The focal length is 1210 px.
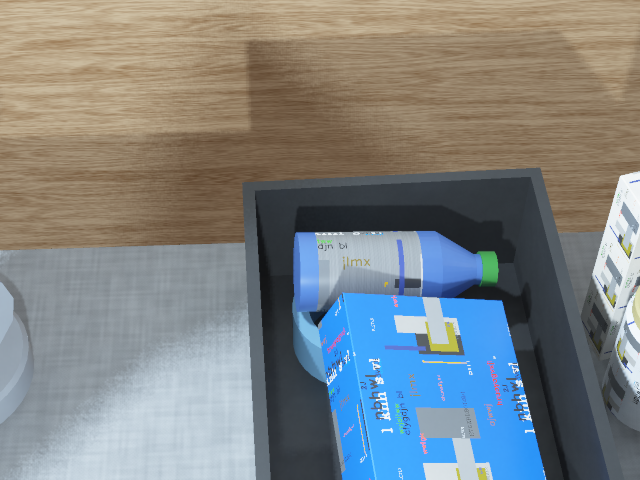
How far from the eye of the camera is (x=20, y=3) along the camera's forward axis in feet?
4.360

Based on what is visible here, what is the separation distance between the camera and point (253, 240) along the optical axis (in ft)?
3.275

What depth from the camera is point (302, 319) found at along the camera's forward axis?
103.2 cm

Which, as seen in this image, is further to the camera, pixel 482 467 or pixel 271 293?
pixel 271 293

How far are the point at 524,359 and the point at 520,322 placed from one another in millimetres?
41

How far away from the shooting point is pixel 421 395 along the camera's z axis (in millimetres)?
916

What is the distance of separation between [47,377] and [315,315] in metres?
0.241

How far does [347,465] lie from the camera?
2.990ft

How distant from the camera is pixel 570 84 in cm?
145.9

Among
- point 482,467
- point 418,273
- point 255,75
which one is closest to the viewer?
point 482,467

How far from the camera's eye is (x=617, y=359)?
3.247 ft

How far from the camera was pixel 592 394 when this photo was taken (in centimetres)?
90.2

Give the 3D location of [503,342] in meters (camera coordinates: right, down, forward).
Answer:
(0.147, 0.082, 0.971)

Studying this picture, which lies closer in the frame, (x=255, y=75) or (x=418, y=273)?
(x=418, y=273)

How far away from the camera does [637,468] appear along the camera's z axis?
0.998 meters

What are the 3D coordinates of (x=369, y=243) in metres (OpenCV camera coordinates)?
(0.041, 0.003, 0.997)

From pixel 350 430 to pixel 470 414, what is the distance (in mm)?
93

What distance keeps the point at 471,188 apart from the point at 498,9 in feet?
1.269

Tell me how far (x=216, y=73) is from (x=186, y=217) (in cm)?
25.7

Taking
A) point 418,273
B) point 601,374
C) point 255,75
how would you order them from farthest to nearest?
point 255,75, point 601,374, point 418,273

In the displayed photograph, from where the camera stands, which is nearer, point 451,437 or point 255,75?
point 451,437

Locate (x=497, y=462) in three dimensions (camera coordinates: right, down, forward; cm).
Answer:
(13.3, 16.7, 90.9)

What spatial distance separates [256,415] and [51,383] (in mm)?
246
